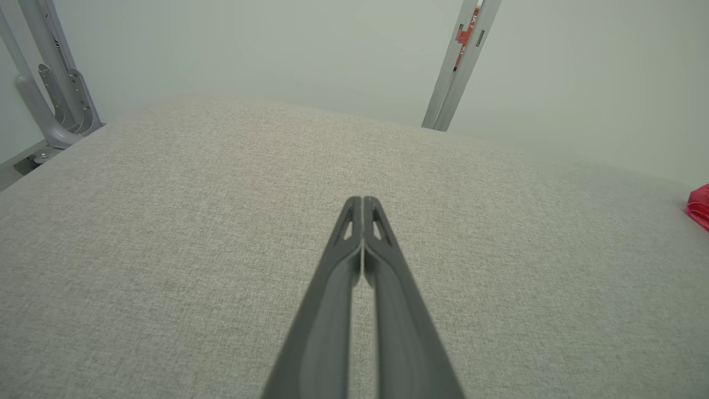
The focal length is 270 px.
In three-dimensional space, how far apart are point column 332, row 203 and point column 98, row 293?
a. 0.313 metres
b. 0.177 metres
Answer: b
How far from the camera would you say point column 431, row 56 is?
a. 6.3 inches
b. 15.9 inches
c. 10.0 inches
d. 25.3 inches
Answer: d
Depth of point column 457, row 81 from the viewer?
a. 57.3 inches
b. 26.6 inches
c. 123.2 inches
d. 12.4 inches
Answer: b
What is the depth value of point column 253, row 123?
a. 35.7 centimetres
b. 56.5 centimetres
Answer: a
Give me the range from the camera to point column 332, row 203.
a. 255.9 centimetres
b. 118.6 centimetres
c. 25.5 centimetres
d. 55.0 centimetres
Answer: c
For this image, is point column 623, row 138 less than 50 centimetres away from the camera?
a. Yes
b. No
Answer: b
